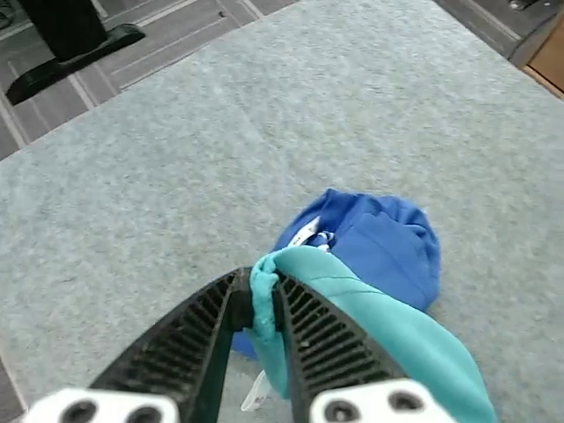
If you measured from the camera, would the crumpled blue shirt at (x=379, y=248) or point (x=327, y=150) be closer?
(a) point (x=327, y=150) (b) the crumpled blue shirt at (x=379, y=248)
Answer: b
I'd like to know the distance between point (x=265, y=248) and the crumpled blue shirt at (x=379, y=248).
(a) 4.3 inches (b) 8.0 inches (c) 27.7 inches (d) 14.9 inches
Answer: a
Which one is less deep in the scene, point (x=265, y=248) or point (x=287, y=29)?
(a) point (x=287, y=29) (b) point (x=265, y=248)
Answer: b
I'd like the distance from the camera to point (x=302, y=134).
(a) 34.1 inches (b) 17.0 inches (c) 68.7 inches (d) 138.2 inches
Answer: b
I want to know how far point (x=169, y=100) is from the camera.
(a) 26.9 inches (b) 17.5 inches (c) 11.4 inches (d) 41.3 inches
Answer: b
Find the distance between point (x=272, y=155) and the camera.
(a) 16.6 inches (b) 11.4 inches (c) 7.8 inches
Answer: a
